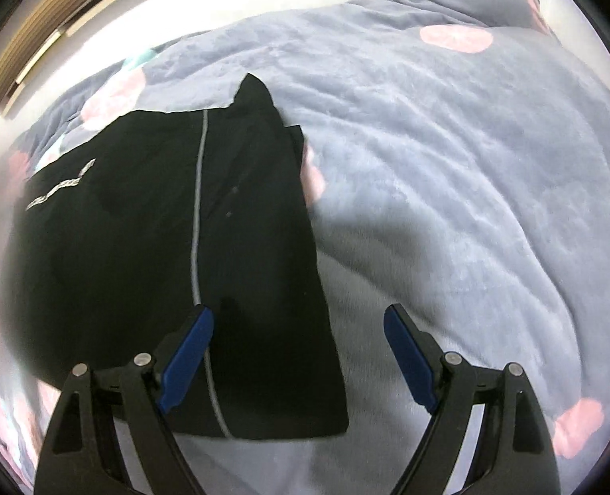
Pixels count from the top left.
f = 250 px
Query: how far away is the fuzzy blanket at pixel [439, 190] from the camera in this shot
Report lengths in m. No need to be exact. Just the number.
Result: 0.18
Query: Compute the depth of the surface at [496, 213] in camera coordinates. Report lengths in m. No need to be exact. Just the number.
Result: 0.16
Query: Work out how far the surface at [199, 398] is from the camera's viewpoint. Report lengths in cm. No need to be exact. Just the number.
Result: 12
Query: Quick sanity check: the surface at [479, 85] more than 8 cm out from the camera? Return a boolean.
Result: True
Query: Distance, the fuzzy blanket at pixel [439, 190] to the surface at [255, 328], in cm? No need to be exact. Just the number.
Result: 17
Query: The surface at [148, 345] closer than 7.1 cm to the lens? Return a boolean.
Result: False
